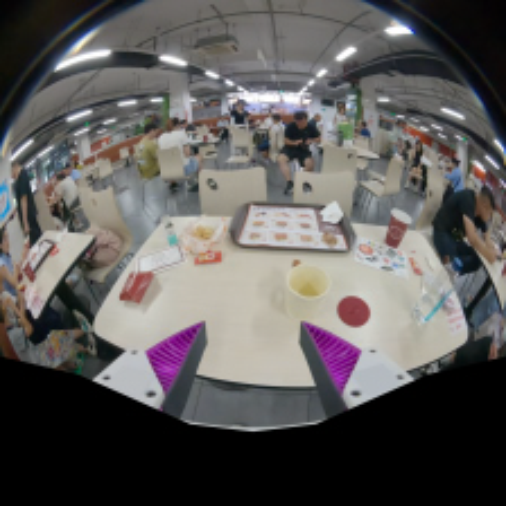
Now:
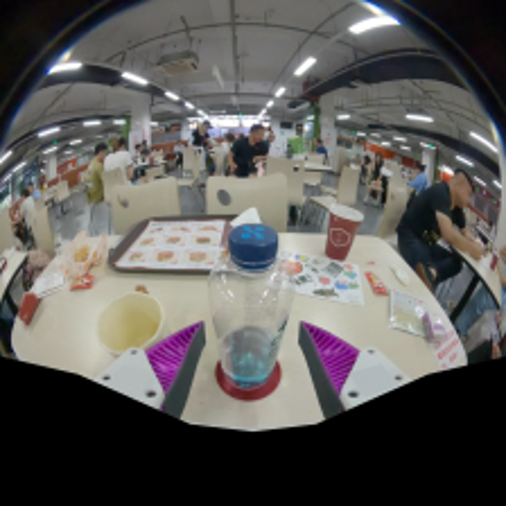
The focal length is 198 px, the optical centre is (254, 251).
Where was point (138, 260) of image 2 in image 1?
[259, 239]
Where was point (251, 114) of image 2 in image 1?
[292, 90]
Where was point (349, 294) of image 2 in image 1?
[400, 271]
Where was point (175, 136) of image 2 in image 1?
[215, 111]
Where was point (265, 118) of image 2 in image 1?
[306, 95]
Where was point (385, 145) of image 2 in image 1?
[423, 130]
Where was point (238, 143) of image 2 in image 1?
[291, 125]
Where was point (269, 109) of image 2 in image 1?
[310, 87]
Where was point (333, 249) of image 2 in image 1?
[391, 240]
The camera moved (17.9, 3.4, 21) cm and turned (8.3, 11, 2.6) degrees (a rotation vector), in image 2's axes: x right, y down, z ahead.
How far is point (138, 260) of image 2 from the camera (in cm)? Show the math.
In image 1: (259, 239)
Lens distortion: too large to triangulate
Estimated depth ≈ 42.7 cm
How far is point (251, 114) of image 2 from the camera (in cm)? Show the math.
In image 1: (292, 90)
Lens distortion: too large to triangulate
Estimated depth ≈ 623.8 cm
